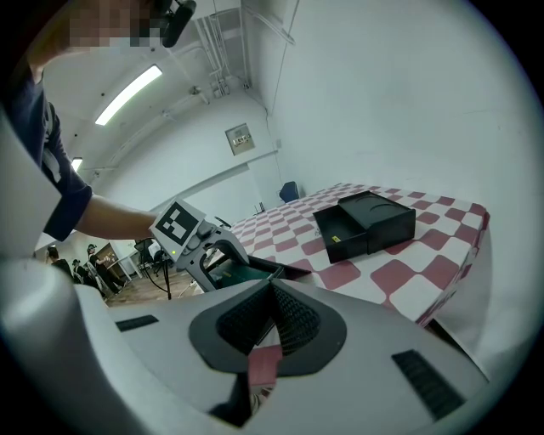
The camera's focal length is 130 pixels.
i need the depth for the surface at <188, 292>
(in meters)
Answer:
About 1.51 meters.
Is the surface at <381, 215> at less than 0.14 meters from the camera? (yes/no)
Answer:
No.
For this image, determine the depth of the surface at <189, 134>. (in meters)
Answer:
About 2.22 meters.
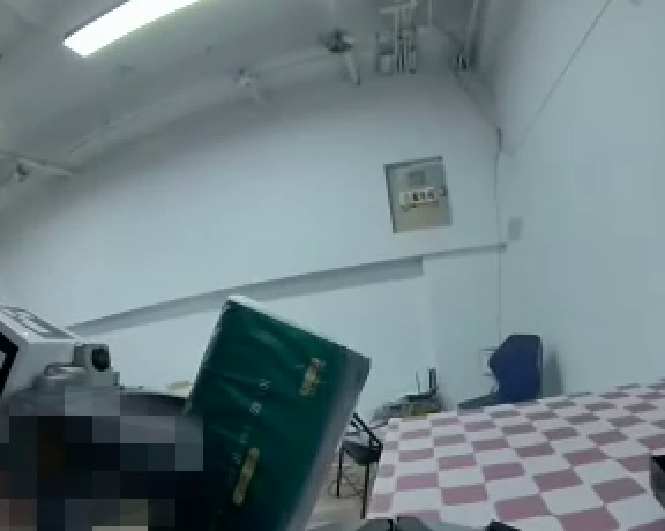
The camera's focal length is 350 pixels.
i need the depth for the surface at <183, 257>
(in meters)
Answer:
About 3.22 meters.
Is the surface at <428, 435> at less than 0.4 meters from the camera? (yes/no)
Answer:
No.
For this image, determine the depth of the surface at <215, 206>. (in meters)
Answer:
About 3.19 meters.
